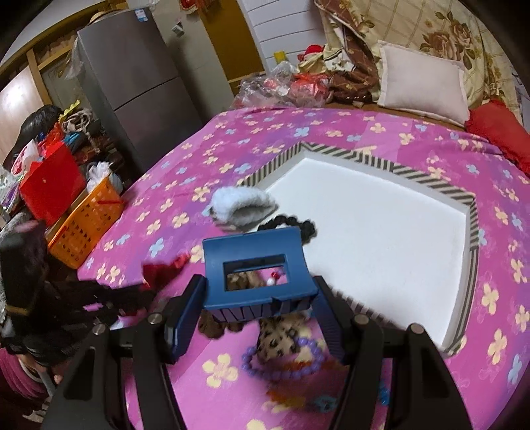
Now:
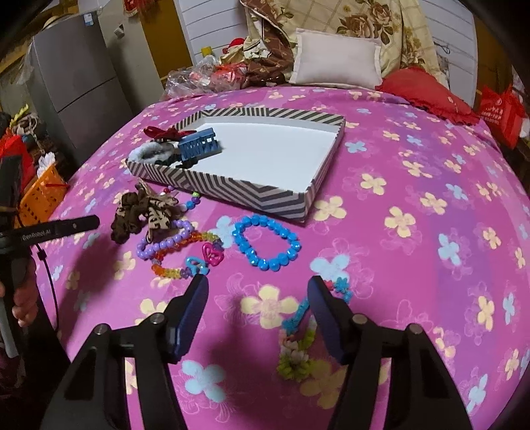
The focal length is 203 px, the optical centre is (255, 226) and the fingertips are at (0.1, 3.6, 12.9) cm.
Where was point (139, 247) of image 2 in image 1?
[244, 359]
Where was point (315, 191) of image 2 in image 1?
[459, 329]
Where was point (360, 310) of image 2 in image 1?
out of view
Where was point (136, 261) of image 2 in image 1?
[239, 373]
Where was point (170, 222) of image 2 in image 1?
[294, 346]
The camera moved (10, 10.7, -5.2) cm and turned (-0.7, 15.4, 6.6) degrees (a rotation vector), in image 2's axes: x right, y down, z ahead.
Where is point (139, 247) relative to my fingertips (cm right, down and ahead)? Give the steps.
Same point in image 1: (244, 359)
Lens distortion: too large to triangulate
Depth by eye ≈ 21.6 cm
Right of the camera ≈ -14.1 cm
Down from the camera ≈ 2.6 cm
From the fingertips = (right, down, depth) - fingertips = (-14.1, 2.6, 21.6) - (0.1, 3.6, 12.9) = (-14.2, -1.0, 8.7) cm
If I closed now, would that point be between the fingertips? no
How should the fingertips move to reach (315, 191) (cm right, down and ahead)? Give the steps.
Same point in image 1: (459, 329)
Lens distortion: too large to triangulate
Depth by eye ≈ 19.6 cm
Right of the camera ≈ 6.0 cm
Down from the camera ≈ -3.5 cm
From the fingertips = (right, down, depth) - fingertips = (6.0, -3.5, 19.6) - (0.1, 3.6, 12.9) = (5.9, -7.1, 6.7) cm
If I closed now, would that point be between the fingertips? no
